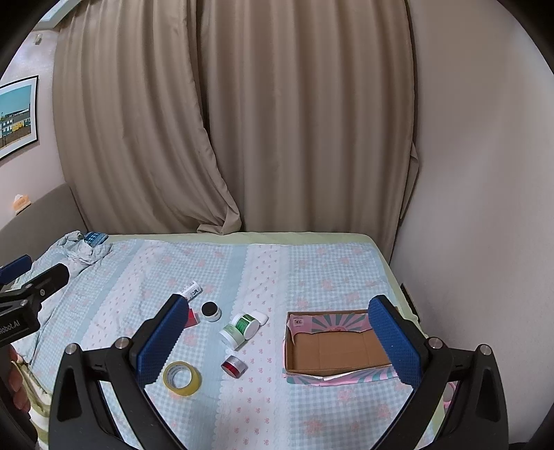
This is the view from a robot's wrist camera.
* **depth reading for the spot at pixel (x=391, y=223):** 93.2 cm
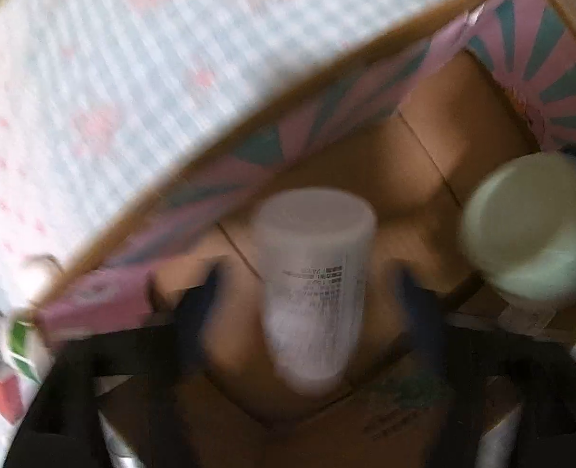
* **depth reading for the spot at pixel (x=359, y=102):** 10.9 cm
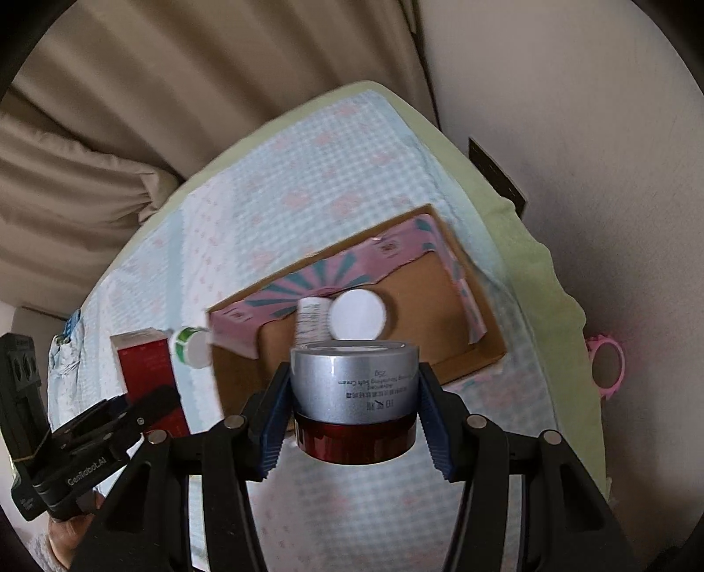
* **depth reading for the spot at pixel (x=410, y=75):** 51.4 cm
